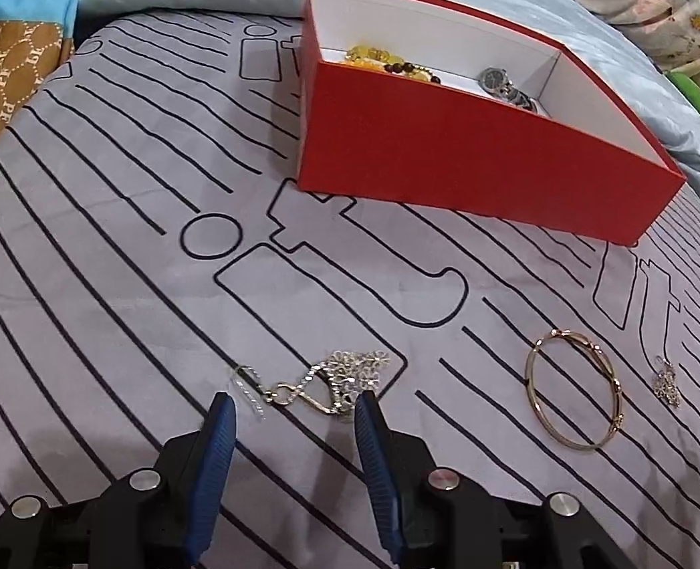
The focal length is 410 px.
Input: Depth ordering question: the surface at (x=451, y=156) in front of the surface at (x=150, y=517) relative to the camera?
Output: no
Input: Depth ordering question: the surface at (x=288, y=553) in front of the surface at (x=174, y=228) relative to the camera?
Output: yes
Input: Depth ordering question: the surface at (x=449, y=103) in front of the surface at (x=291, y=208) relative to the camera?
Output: yes
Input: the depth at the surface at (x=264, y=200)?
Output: 17.8 cm
